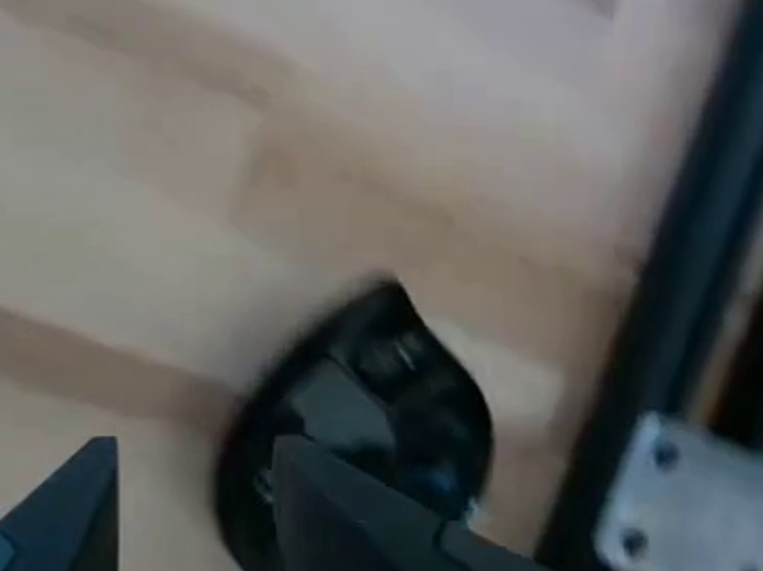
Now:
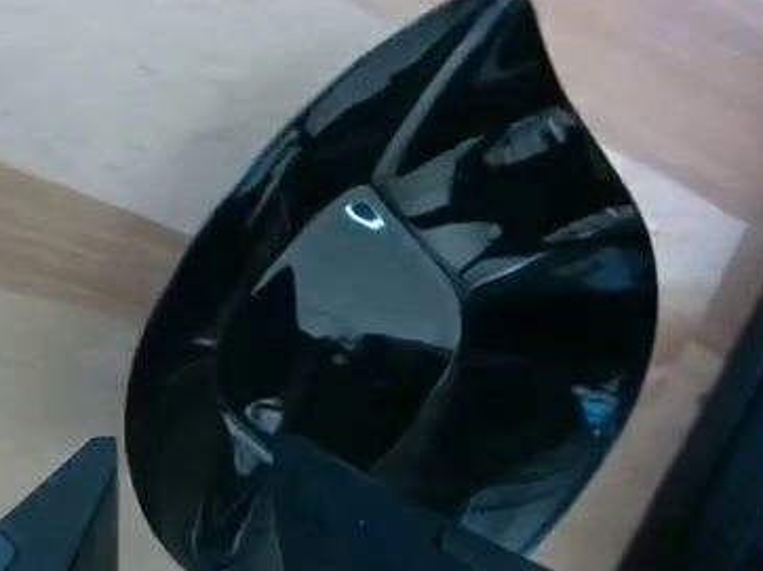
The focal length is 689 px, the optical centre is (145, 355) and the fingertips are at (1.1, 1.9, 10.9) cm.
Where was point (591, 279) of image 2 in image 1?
[452, 433]
